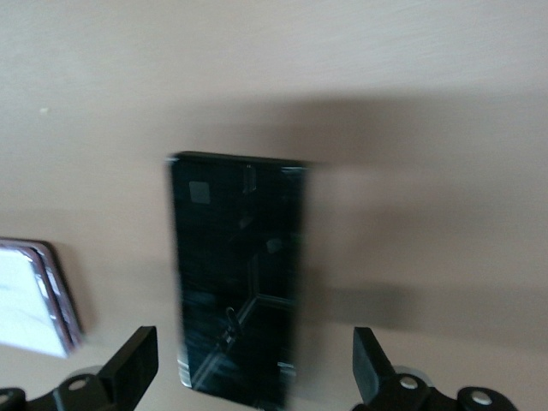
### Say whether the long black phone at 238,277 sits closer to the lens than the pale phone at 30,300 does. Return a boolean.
True

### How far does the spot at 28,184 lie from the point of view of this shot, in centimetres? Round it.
~20 centimetres

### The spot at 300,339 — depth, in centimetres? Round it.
~19 centimetres

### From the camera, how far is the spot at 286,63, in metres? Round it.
~0.14 metres

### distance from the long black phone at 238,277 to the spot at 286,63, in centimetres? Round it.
~10 centimetres

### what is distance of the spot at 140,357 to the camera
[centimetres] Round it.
~13 centimetres

